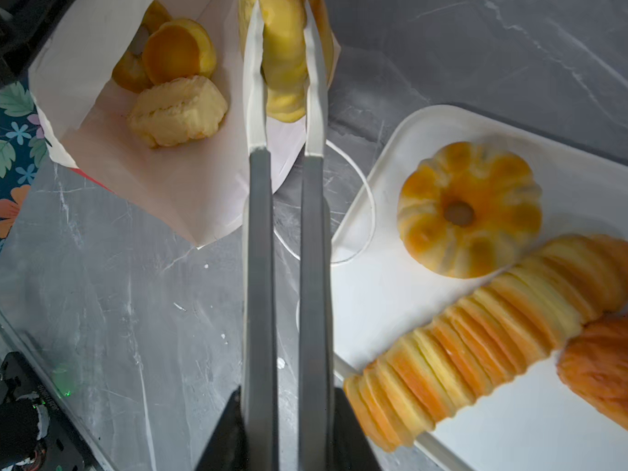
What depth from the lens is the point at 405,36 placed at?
29.3 centimetres

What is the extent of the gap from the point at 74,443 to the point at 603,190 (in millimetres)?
535

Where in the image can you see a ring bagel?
[469,211]

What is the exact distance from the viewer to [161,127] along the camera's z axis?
0.948 ft

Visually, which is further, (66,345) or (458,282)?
(66,345)

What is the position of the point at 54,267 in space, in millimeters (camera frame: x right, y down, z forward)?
(-360, 41, 394)

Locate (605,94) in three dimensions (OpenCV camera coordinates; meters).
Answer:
(0.208, -0.096, 0.241)

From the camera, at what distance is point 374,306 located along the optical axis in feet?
0.852

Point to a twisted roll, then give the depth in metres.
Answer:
(500, 339), 0.206 metres

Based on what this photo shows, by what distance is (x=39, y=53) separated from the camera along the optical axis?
134mm

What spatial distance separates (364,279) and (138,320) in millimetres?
258

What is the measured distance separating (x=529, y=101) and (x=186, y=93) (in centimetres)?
28.9

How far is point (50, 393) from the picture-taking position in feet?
1.178

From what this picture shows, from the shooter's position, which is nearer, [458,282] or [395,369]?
[395,369]

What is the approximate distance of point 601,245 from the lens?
0.670ft

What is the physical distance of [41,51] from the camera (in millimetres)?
141

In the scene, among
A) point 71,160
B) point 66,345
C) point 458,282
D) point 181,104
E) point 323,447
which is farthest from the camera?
point 66,345

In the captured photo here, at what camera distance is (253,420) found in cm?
7.1

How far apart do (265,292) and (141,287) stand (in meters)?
0.329
